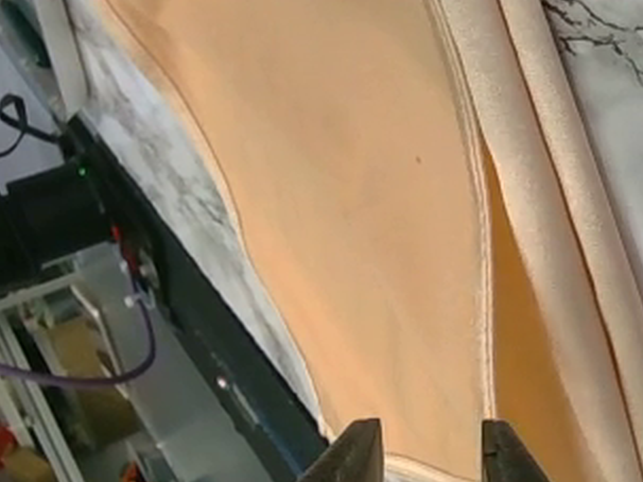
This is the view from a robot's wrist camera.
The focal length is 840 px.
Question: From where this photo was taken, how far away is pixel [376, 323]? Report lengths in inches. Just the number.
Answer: 12.0

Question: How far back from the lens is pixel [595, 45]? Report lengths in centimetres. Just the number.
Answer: 15.6

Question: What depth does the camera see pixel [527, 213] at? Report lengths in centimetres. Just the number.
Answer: 17.2

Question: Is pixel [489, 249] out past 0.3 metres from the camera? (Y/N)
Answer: N

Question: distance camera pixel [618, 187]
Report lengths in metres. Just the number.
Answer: 0.163

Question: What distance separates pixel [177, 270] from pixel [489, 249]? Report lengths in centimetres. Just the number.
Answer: 41.1

